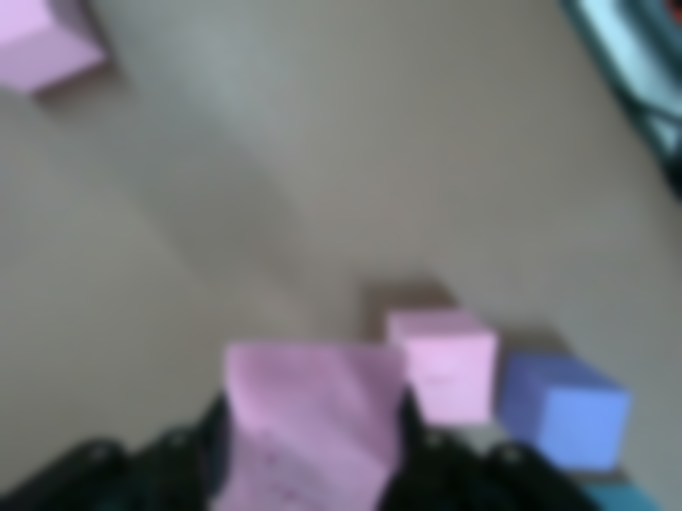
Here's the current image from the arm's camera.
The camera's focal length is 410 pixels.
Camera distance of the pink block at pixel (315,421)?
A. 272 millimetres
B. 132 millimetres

B

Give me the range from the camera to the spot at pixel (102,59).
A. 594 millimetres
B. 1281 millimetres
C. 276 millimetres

C

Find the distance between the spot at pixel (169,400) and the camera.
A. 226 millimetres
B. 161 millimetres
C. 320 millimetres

C

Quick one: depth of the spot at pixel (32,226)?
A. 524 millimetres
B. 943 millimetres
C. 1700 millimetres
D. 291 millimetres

D

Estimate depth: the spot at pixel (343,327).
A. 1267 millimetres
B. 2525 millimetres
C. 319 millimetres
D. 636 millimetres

C

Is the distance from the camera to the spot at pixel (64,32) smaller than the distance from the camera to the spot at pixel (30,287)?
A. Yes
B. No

A

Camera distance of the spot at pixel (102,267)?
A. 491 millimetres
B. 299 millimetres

B

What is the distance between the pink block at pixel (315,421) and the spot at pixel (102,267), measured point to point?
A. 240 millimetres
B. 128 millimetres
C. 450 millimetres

A

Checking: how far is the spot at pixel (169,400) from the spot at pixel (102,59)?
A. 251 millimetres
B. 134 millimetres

A

